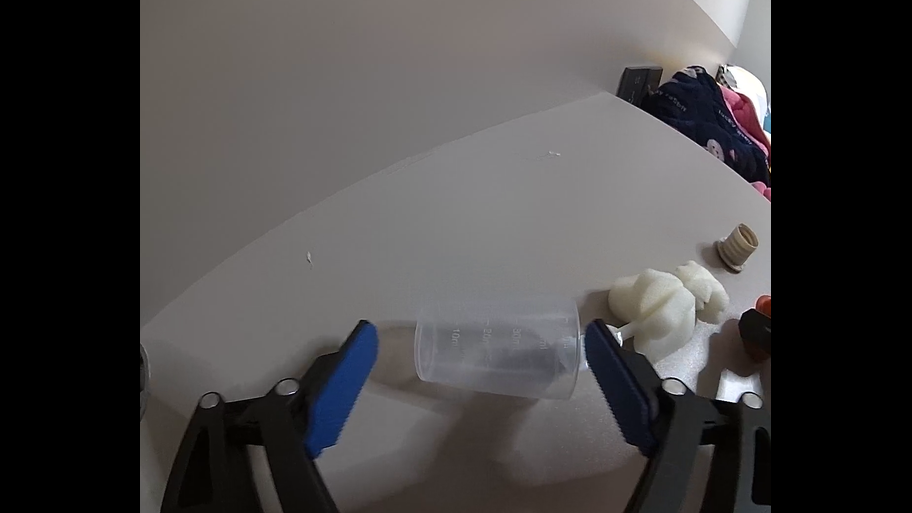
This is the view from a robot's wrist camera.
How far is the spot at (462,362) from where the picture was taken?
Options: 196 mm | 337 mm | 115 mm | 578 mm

115 mm

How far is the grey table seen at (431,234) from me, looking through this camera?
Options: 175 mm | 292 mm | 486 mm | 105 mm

175 mm

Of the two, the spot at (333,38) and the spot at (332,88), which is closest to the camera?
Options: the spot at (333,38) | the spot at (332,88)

the spot at (333,38)

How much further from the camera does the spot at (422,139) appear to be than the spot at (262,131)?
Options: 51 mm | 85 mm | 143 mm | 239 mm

85 mm

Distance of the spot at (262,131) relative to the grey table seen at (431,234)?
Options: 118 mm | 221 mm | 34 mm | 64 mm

118 mm

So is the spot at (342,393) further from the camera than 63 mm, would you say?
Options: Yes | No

Yes

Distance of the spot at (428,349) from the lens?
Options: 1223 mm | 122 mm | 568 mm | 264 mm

122 mm

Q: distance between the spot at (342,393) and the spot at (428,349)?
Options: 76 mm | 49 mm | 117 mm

49 mm

